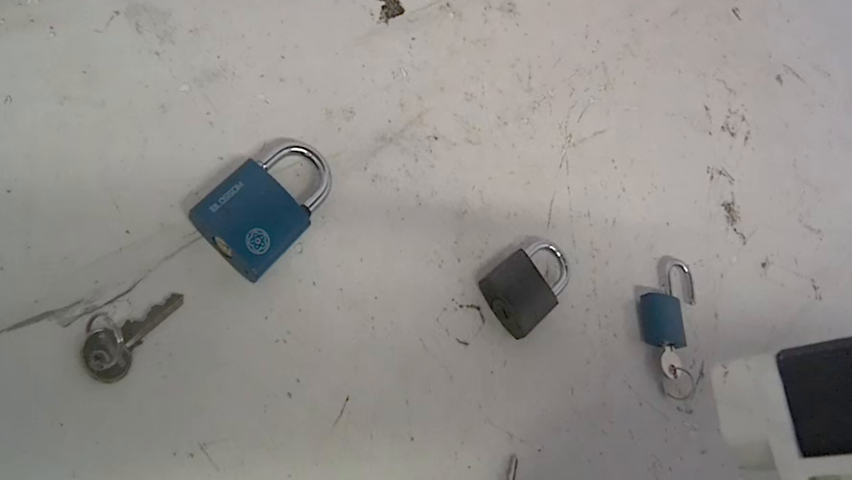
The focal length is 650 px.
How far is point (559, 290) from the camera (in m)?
0.328
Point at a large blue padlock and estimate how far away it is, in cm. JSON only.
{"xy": [249, 218], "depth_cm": 26.4}
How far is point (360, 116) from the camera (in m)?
0.320
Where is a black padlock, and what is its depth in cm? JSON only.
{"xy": [518, 293], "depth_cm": 30.9}
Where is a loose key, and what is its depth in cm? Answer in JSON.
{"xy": [116, 343], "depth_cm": 23.9}
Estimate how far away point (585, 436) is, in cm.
31.0
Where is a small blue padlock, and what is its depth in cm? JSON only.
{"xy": [667, 313], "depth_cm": 34.5}
